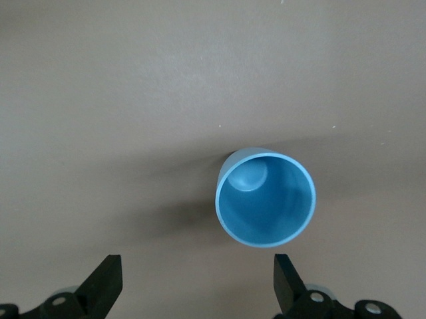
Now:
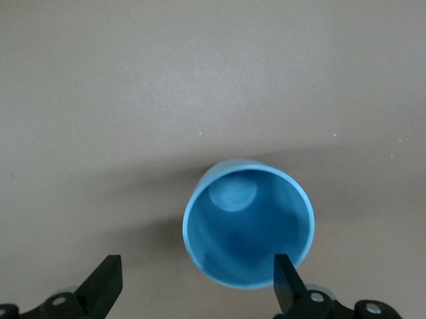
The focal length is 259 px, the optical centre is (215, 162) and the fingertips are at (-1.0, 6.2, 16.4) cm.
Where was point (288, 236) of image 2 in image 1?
[293, 210]
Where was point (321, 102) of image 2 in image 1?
[322, 98]
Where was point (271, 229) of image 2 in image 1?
[280, 204]
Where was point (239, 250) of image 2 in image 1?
[254, 221]
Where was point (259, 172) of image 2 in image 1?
[271, 158]
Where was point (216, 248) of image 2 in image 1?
[236, 219]
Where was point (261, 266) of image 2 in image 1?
[272, 231]
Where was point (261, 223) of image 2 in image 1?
[271, 200]
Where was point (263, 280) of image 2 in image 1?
[274, 242]
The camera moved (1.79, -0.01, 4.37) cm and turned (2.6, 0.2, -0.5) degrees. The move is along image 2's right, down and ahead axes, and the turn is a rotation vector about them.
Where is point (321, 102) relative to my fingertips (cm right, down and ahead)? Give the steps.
Match in image 1: (322, 98)
Lens distortion: small
Without the rotation = (322, 98) rotated by (-2.6, -0.2, 0.5) degrees = (320, 111)
Parallax in y = 111 - 102 = 9 px, too small to triangulate
Depth ≈ 23.7 cm
Right of the camera = (x - centre x) * depth / focal length = (321 - 215) * 23.7 / 259 = 9.7 cm
Down from the camera = (y - centre y) * depth / focal length = (102 - 162) * 23.7 / 259 = -5.5 cm
From the fingertips = (right, down, depth) - fingertips = (9.7, -5.5, 23.7) - (-1.0, 6.2, 16.4) = (10.7, -11.7, 7.3) cm
Is that point where the fingertips would close? no
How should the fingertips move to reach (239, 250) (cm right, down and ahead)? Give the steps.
Match in image 1: (254, 221)
Lens distortion: small
Without the rotation = (254, 221) rotated by (-2.6, -0.2, 0.5) degrees = (253, 234)
Parallax in y = 234 - 250 = -16 px
Pixels from centre = 234 - 162 = 72 px
Depth = (focal length * move down - pixels from centre * move ahead) / parallax = (259 * (-0.01) - 72 * 4.37) / (-16) = (-2.59 - 314.64) / (-16) = -317.23 / (-16) = 19.8 cm
Right of the camera = (x - centre x) * depth / focal length = (239 - 215) * 19.8 / 259 = 1.8 cm
Down from the camera = (y - centre y) * depth / focal length = (250 - 162) * 19.8 / 259 = 6.7 cm
From the fingertips = (right, down, depth) - fingertips = (1.8, 6.7, 19.8) - (-1.0, 6.2, 16.4) = (2.8, 0.5, 3.4) cm
Is that point where the fingertips would close? no
